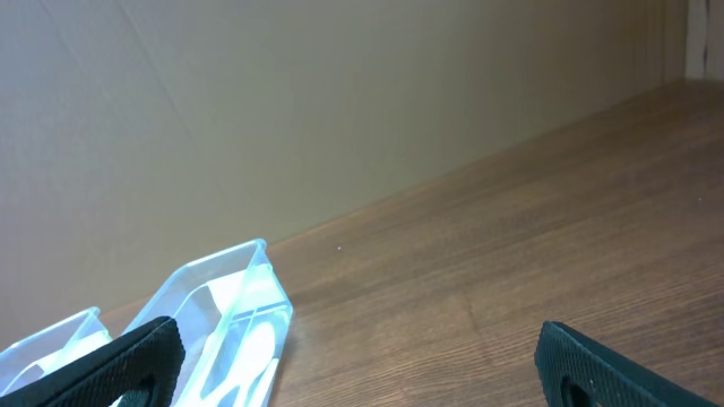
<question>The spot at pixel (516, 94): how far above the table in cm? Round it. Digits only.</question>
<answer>8</answer>
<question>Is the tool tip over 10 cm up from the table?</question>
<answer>Yes.</answer>
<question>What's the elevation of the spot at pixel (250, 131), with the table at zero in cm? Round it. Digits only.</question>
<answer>19</answer>
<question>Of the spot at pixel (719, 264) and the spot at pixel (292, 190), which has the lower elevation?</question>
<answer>spot at pixel (719, 264)</answer>
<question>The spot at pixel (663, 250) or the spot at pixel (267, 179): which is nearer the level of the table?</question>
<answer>spot at pixel (663, 250)</answer>
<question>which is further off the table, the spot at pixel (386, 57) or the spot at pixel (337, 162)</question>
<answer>spot at pixel (386, 57)</answer>
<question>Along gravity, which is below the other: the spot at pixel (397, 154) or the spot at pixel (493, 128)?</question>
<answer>spot at pixel (493, 128)</answer>
